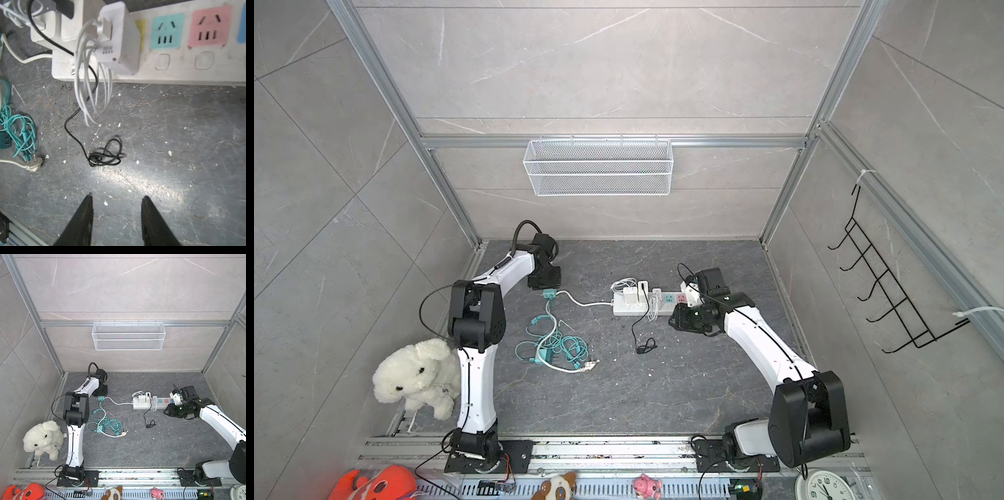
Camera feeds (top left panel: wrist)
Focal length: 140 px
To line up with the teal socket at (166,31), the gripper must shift right.
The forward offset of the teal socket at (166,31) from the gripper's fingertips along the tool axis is 0.121 meters.
